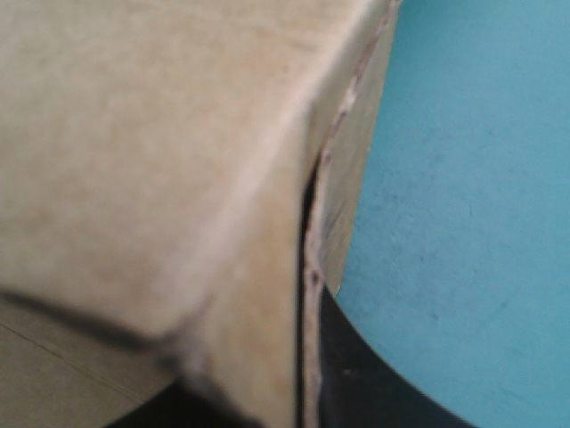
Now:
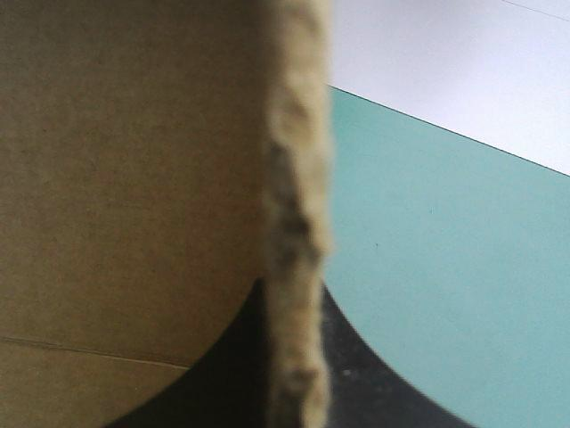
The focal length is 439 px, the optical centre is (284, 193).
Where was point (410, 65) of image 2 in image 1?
out of view
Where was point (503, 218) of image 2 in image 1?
out of view
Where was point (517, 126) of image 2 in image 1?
out of view
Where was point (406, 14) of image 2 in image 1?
out of view
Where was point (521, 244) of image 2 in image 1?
out of view
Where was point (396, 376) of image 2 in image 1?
on the gripper
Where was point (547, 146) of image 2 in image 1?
out of view
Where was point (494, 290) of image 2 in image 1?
out of view
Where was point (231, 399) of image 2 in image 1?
on the gripper
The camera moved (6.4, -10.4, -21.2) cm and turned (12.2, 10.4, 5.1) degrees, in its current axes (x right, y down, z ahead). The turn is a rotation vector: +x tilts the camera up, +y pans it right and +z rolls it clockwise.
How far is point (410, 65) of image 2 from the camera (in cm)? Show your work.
Match in image 1: out of view, so can't triangulate
Estimated depth ≈ 68.2 cm
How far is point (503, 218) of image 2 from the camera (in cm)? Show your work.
Match in image 1: out of view, so can't triangulate
Estimated depth ≈ 56.1 cm
